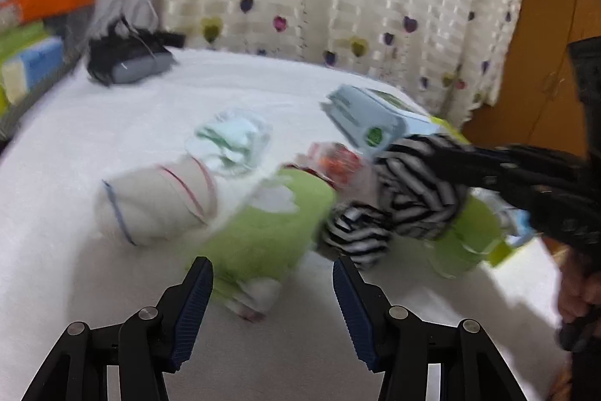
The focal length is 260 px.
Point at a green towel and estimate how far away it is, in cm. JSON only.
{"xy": [252, 254], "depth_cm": 13.2}
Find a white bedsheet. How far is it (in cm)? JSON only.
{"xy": [283, 385], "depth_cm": 11.3}
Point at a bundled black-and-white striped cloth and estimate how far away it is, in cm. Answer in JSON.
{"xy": [420, 205], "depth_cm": 14.6}
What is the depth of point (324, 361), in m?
0.127
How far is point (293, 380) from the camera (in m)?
0.116
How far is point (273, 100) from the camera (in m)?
0.359
